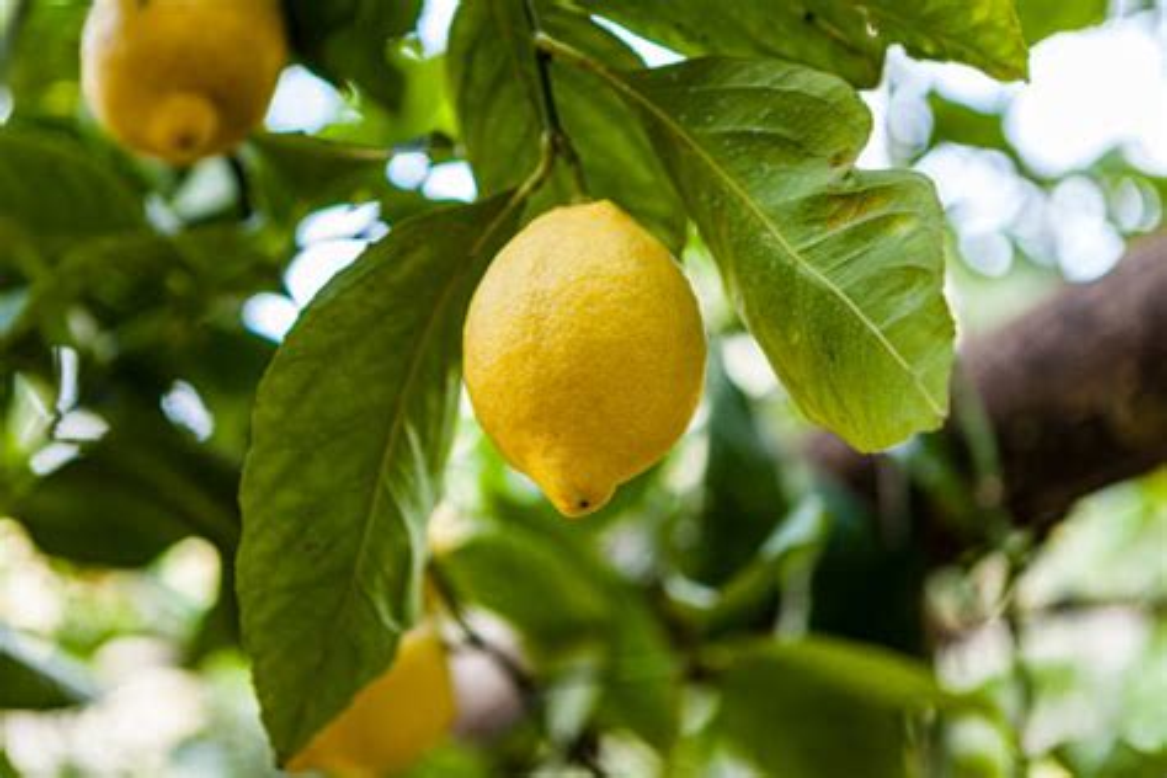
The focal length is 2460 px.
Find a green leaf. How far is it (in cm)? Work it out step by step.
Pixel: (353, 464)
Edge pixels: (279, 754), (427, 217)
Apparent size = √((427 − 279)² + (754 − 217)²) = 557 px
Physical size ≈ 15.8 cm
Distance = focal length × physical size / apparent size = 2460 × 15.8 / 557 = 69.8 cm
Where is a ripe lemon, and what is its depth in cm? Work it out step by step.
Pixel: (584, 353)
Edge pixels: (579, 515), (587, 205)
Apparent size = √((587 − 579)² + (515 − 205)²) = 310 px
Physical size ≈ 7.9 cm
Distance = focal length × physical size / apparent size = 2460 × 7.9 / 310 = 62.7 cm
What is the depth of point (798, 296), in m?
0.616
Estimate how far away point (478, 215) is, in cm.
68.6
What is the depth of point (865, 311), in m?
0.604
